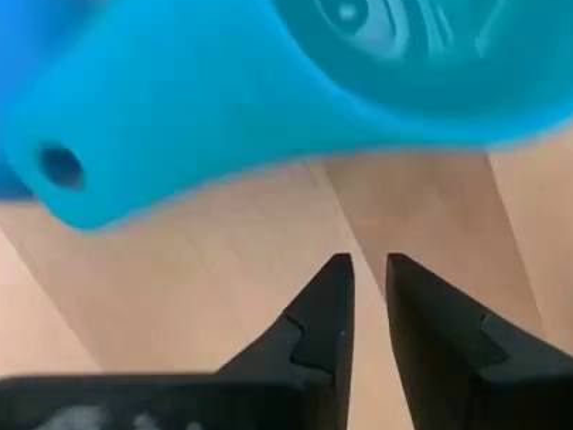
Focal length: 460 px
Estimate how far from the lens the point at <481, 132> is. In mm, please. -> The point at <481, 132> sits about 78mm away.
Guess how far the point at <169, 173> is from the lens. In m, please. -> It's 0.09m away.
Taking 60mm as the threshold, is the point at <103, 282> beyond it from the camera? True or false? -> true
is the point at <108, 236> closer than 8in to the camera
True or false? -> true
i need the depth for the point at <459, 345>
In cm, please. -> It's 6cm away.
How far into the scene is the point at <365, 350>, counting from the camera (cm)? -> 15cm, roughly.
